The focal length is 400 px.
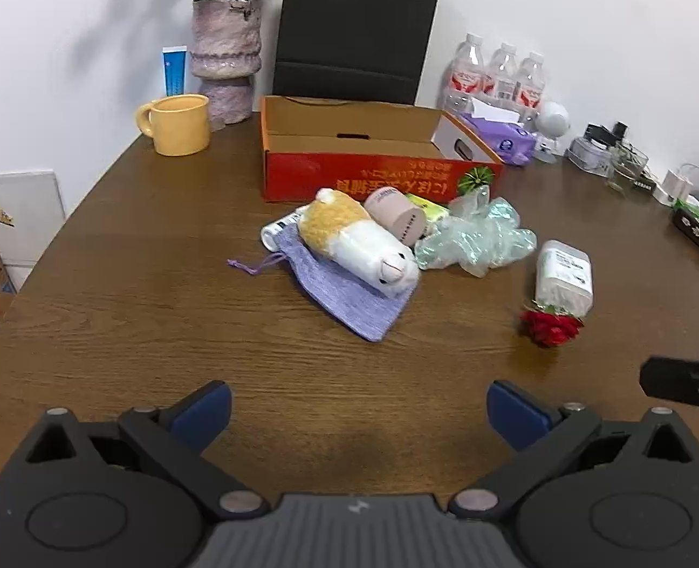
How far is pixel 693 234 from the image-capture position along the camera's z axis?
25.93 inches

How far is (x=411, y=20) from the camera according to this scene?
0.568 metres

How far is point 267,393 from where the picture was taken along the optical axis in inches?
11.78

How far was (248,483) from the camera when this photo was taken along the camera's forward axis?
0.243 meters

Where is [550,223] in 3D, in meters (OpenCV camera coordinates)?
(0.316, -0.096, 0.573)

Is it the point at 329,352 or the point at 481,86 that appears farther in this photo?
the point at 481,86

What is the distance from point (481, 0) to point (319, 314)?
713 millimetres

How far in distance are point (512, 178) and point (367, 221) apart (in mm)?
445

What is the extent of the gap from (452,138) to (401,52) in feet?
0.589

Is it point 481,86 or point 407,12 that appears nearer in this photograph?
point 407,12

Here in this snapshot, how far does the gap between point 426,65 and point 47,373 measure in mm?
817

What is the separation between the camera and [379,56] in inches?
24.11

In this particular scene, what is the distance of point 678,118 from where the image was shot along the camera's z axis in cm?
76.5

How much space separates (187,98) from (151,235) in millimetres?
305

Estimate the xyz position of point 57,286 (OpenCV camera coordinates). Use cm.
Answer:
(-30.8, 0.2, 34.4)

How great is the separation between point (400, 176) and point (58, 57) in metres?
0.822

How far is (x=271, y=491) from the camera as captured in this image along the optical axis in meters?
0.242

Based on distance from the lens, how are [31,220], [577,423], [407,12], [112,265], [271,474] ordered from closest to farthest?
[577,423] < [271,474] < [112,265] < [407,12] < [31,220]

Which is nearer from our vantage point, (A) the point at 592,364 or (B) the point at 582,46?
(A) the point at 592,364

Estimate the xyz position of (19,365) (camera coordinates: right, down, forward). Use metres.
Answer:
(-0.298, 0.073, 0.267)

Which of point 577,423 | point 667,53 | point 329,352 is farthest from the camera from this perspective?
point 667,53

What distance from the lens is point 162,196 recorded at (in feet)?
1.597

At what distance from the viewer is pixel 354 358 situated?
13.18 inches
